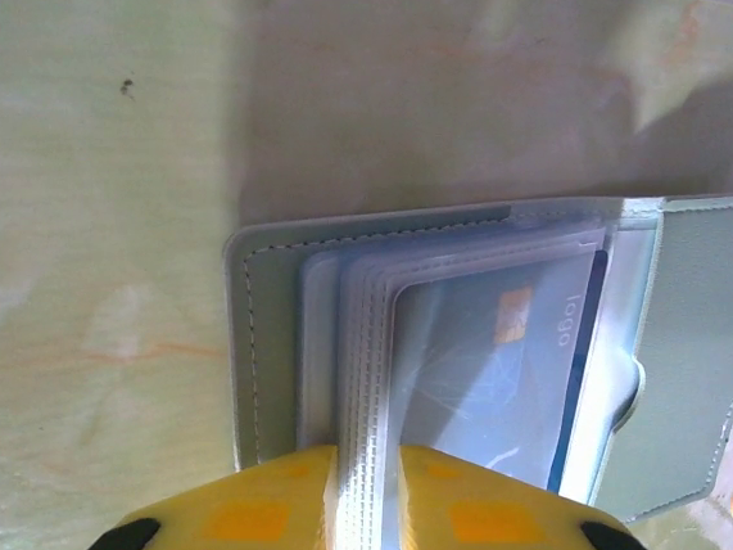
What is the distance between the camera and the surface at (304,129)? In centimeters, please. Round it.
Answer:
8cm
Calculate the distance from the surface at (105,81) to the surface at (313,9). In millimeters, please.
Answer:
31mm
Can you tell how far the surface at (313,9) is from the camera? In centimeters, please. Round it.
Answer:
7cm
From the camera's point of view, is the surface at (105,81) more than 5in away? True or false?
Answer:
false
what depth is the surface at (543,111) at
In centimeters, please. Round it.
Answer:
10cm
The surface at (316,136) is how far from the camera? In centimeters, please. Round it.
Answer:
8cm
